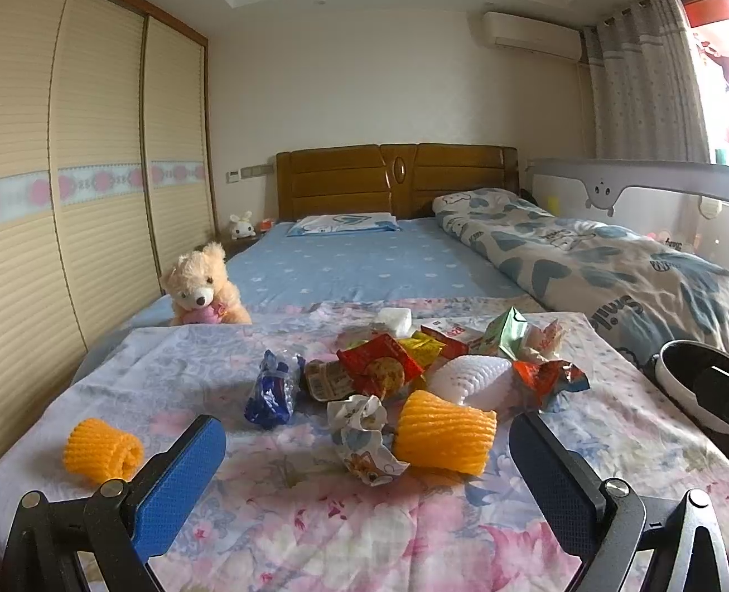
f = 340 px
What is the Euclidean distance between the surface at (424, 404) and the surface at (470, 172)? In centimetres, please. Format: JSON
=> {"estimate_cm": 240}
What is the Euclidean distance between the surface at (397, 298) and the surface at (471, 80)? In centimetres, please. Format: JSON
=> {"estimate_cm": 219}
What is the Euclidean distance between the surface at (362, 527) and the surface at (387, 65)? In centimetres, please. Format: JSON
=> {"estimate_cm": 274}
Is the surface at (471, 80) set back farther from the camera than the surface at (397, 298)? Format: JSON
=> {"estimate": true}
From this vantage point, how far off is the surface at (387, 65)? In centimetres, please. Format: JSON
=> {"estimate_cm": 217}
